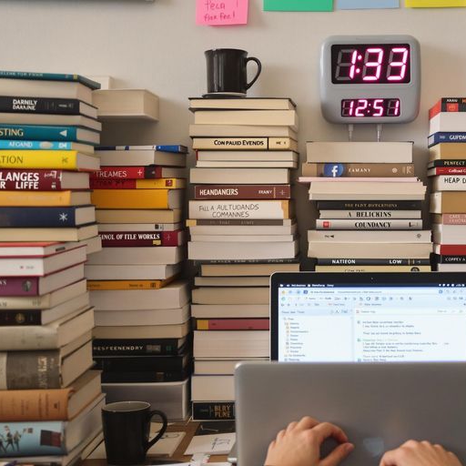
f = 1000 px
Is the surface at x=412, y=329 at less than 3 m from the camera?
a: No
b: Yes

b

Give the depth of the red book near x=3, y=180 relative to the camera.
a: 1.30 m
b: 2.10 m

a

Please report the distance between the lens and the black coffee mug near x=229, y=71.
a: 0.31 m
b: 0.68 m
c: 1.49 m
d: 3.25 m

c

